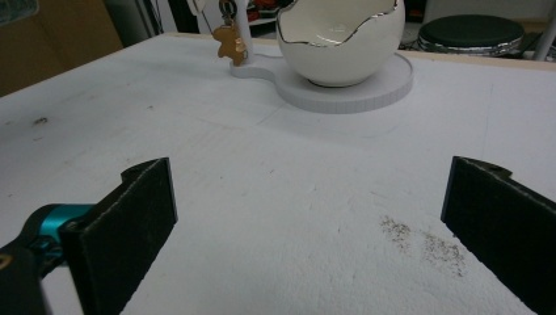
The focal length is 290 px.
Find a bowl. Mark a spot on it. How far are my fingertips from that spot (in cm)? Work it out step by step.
Where the fingertips would meet: pixel (300, 173), depth ≈ 11.2 cm
Bowl: pixel (340, 59), depth ≈ 27.6 cm
Forward = object depth - fingertip depth = 27.6 - 11.2 = 16.4 cm
Right of the fingertips ≈ 5.2 cm
Down from the fingertips ≈ -10.1 cm
Distance = sqrt(forward^2 + right^2 + down^2) = sqrt(16.4^2 + 5.2^2 + (-10.1)^2) = 20.0 cm
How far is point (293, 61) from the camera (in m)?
0.306
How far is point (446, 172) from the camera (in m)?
0.221
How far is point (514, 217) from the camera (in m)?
0.068
